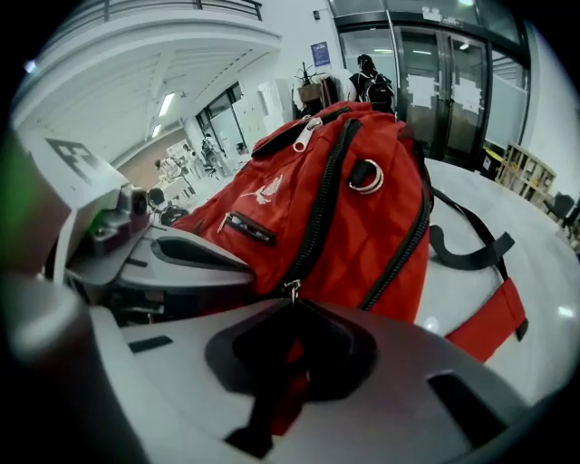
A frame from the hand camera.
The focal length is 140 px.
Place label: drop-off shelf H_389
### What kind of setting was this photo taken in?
It was taken indoors, in a bright room with white walls and glass doors.

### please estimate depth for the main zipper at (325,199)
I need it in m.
0.114

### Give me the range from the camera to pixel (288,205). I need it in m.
0.145

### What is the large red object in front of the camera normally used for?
It is a backpack, used for carrying belongings.

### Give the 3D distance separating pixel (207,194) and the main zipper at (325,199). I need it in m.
4.025

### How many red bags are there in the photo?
Just one.

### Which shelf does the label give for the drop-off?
Shelf H_389.

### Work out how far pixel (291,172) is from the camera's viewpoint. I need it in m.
0.148

